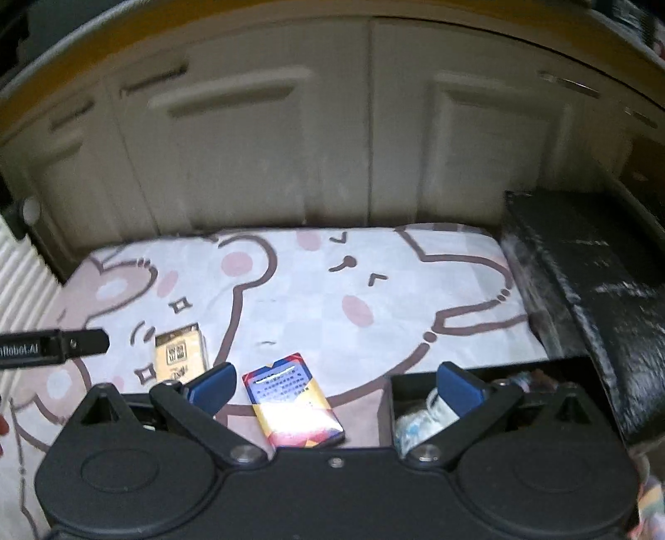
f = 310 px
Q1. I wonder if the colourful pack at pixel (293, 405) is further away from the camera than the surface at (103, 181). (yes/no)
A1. No

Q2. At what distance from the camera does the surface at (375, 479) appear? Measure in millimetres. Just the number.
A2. 49

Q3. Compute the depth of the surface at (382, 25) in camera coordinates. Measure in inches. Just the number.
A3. 9.5

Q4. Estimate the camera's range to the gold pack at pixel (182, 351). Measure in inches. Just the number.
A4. 10.8

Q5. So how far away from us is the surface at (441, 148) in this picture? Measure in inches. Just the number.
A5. 14.0

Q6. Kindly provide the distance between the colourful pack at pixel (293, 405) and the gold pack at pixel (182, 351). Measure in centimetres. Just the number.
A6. 12.6

